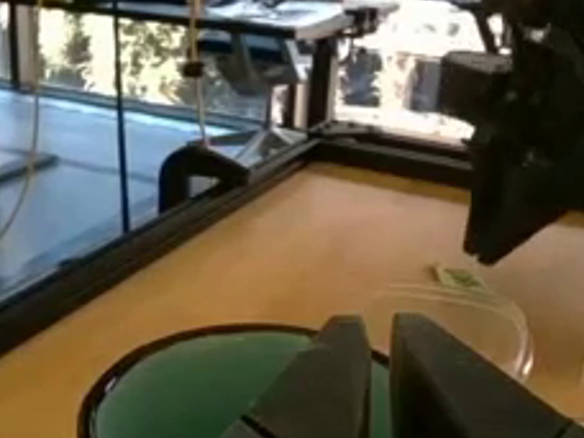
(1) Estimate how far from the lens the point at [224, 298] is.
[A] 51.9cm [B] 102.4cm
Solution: A
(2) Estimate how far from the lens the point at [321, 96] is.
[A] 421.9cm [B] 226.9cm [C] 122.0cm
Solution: B
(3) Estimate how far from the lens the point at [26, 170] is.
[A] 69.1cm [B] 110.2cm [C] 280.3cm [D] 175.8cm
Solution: C
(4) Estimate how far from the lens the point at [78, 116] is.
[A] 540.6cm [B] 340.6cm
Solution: B
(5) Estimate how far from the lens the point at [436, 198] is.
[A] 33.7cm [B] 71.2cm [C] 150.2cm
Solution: B
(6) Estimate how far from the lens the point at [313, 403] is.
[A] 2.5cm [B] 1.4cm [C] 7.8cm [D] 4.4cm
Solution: C
